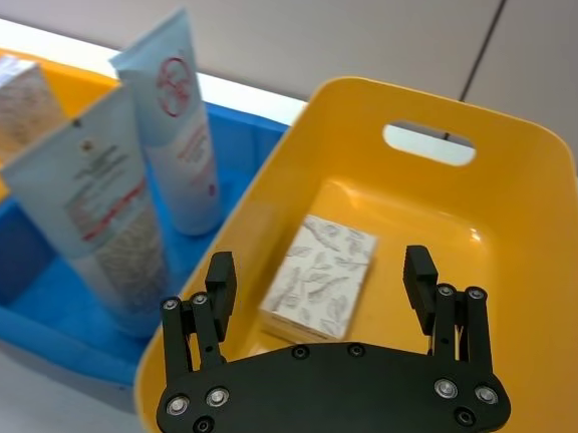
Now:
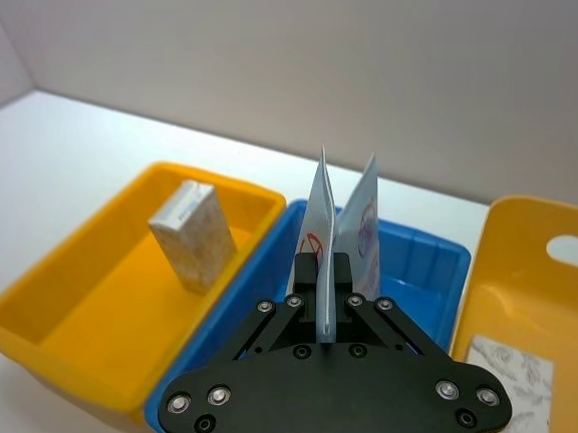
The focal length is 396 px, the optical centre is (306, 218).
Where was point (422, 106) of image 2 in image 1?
out of view
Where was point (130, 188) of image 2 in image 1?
out of view
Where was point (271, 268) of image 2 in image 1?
hidden
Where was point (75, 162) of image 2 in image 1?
out of view
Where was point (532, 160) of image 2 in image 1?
[384, 60]
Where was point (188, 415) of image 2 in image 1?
on the gripper
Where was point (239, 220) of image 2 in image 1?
hidden
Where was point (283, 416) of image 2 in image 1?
on the gripper
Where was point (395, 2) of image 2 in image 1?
out of view
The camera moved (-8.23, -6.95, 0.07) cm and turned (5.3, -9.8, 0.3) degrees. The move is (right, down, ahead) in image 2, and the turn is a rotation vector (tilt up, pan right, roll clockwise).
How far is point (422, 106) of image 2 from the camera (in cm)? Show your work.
Same point in image 1: out of view, so can't triangulate
Estimated depth ≈ 42.1 cm
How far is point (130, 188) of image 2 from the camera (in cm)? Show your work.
Same point in image 1: out of view, so can't triangulate
Estimated depth ≈ 46.0 cm
